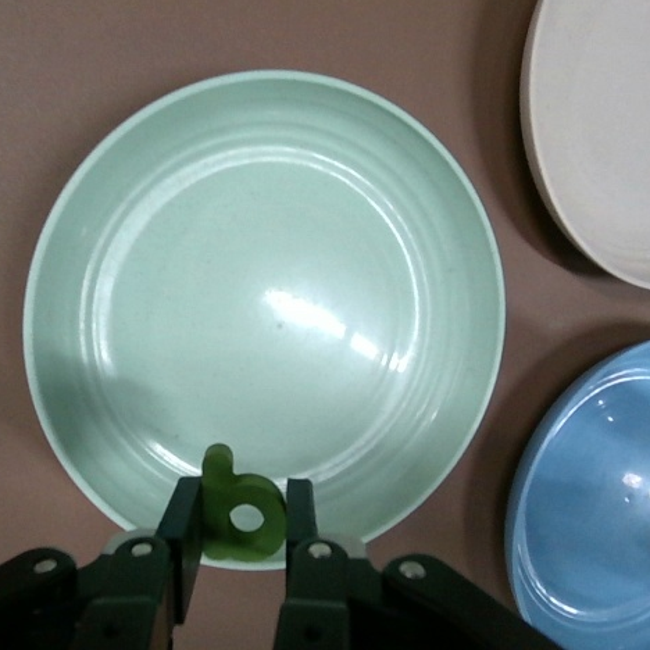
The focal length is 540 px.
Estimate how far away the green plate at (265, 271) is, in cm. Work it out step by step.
Actual size ≈ 19.5 cm
Opposite edges: (26, 291), (505, 314)
Size in pixels = √((505 - 26)² + (314 - 291)²) = 480 px
Depth = focal length · actual size / size in pixels = 540 · 19.5 / 480 = 21.9 cm
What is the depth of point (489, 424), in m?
0.28
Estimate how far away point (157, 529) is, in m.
0.13
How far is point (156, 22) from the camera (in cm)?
21.0
